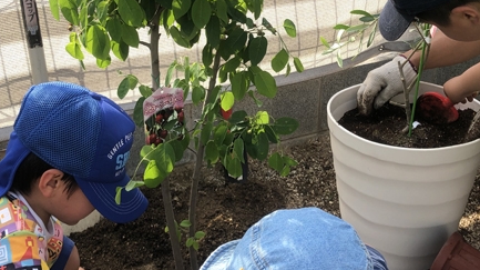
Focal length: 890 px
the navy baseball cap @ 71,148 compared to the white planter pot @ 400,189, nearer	the navy baseball cap
